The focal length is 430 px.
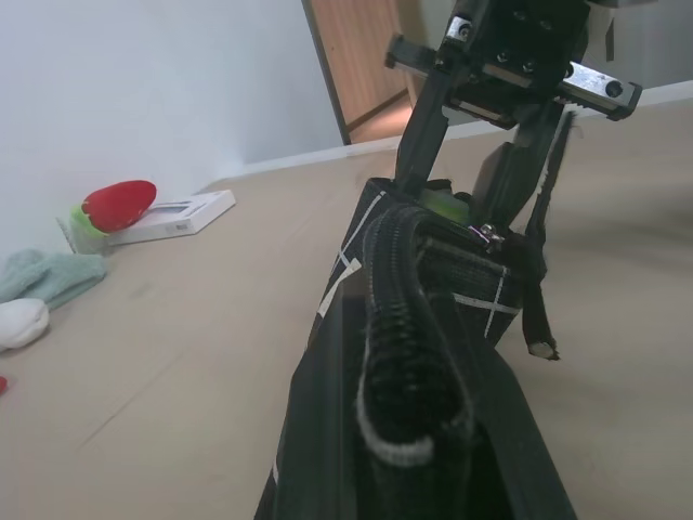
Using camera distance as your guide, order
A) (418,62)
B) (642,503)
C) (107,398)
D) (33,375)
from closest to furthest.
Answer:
(642,503), (418,62), (107,398), (33,375)

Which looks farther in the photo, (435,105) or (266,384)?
(266,384)

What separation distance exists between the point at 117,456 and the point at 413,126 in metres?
0.225

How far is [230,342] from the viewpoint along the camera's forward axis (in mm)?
296

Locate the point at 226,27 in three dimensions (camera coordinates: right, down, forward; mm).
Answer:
(-241, -482, 867)

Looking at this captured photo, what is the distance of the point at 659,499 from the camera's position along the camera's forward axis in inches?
5.21

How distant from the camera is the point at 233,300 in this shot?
1.157ft

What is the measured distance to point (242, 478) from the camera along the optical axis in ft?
0.626

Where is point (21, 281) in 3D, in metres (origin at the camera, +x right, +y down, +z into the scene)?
(-0.341, 0.019, 0.448)

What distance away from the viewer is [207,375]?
10.64 inches

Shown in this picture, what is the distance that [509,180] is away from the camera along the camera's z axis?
14.2 cm

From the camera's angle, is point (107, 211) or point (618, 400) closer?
point (618, 400)

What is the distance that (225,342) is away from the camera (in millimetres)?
298

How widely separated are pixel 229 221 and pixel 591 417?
1.618ft

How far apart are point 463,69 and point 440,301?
0.111 metres

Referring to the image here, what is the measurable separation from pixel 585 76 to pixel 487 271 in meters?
0.095

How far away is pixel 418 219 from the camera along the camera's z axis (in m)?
0.085

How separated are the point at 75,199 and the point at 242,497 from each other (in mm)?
578

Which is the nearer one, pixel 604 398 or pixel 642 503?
pixel 642 503

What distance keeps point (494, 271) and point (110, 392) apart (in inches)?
10.92

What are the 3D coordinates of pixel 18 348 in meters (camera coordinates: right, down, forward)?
(-0.303, 0.079, 0.395)

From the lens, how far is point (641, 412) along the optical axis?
16.0 cm

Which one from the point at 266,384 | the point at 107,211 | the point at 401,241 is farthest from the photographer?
the point at 107,211
